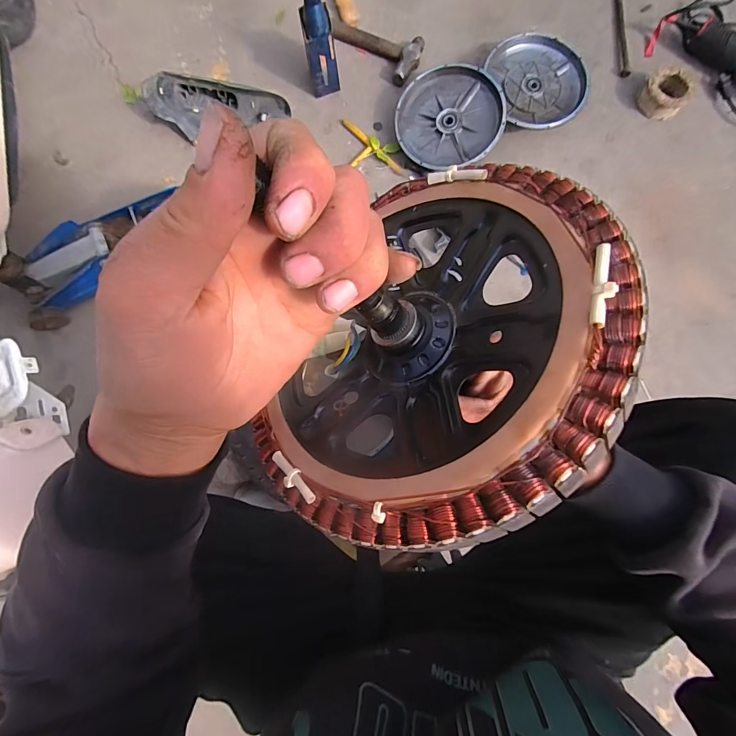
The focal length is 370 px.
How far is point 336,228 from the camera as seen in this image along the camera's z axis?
124mm

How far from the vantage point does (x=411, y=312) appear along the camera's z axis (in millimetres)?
188

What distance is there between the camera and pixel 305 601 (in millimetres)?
369

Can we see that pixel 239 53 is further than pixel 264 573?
Yes

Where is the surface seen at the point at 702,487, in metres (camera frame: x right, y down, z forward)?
(0.219, 0.078, 0.243)

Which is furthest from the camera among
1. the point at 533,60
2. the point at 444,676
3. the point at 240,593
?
the point at 533,60

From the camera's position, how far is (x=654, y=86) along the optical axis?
76.6cm

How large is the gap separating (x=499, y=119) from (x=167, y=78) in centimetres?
68.3

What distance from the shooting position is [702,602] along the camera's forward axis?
0.24m

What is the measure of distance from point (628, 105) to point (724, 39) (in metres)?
0.20

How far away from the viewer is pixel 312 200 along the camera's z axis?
4.69 inches

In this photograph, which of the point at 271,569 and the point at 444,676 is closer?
the point at 444,676

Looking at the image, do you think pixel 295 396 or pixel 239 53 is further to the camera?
pixel 239 53

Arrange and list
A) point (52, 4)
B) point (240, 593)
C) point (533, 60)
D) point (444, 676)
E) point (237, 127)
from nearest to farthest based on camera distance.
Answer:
point (237, 127) → point (444, 676) → point (240, 593) → point (533, 60) → point (52, 4)

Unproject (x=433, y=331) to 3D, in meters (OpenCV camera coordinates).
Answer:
(0.034, -0.019, 0.192)

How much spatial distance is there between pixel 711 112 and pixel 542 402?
108.9 centimetres

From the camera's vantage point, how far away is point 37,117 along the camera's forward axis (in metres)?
0.83

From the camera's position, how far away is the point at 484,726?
0.766 ft

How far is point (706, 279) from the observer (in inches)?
30.21

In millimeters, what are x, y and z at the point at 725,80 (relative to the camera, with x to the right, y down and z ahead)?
(743, -596, 771)

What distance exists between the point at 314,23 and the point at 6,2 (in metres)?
0.70

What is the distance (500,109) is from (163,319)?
2.858ft

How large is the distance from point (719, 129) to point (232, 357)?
1145mm
